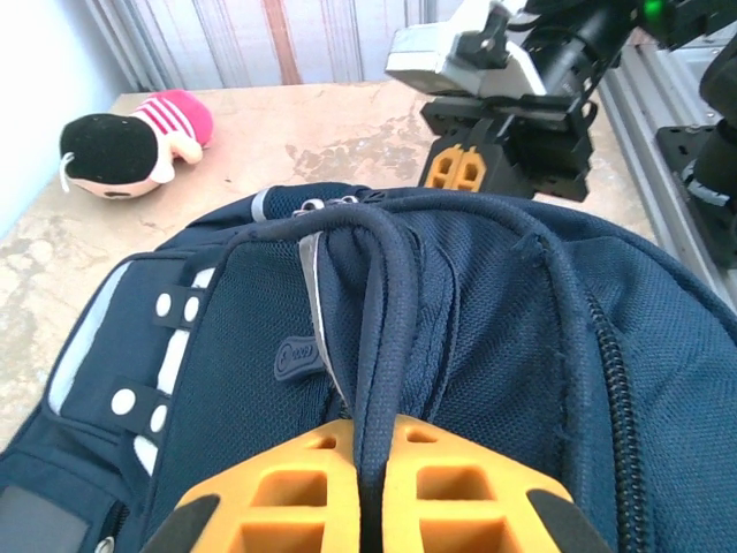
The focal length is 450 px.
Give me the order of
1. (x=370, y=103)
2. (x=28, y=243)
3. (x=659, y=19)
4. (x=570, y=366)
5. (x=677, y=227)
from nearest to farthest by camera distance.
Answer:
(x=570, y=366) → (x=659, y=19) → (x=677, y=227) → (x=28, y=243) → (x=370, y=103)

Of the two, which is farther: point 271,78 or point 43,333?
point 271,78

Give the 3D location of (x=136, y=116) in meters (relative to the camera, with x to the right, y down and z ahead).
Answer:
(-0.269, -0.185, 0.526)

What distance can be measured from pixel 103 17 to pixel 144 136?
1.123 feet

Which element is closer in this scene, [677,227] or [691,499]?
[691,499]

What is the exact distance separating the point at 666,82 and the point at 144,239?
66.7 centimetres

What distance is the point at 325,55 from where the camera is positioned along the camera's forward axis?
2.305 feet

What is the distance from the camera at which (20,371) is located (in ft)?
1.304

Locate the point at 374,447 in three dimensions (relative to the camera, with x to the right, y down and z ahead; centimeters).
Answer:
(0.2, 2.8, 7.2)

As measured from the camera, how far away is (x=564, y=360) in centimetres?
9.9

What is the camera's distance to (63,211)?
21.15 inches

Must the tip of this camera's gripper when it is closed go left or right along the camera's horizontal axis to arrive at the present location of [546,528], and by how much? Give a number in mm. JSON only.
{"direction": "right", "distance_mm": 22}

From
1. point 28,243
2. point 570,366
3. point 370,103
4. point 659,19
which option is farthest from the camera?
point 370,103

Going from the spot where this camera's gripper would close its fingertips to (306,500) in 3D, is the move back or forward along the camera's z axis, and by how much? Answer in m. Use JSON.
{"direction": "back", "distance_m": 0.020}

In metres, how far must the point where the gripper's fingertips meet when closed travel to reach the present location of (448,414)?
0.024

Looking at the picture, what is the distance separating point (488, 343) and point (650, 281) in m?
0.056

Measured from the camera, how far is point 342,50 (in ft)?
2.273

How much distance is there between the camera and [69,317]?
431 millimetres

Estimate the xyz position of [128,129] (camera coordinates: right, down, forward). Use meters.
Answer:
(-0.259, -0.158, 0.490)

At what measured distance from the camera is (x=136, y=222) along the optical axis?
0.507 metres

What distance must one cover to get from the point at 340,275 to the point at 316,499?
0.172 feet

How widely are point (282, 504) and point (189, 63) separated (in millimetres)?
818

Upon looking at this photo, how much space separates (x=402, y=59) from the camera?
236mm

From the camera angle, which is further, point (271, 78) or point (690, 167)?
point (271, 78)

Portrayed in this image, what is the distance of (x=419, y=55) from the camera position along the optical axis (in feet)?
0.744

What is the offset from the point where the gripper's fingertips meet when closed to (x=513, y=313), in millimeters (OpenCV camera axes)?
(36, -24, 18)

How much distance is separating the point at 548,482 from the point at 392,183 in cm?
45.8
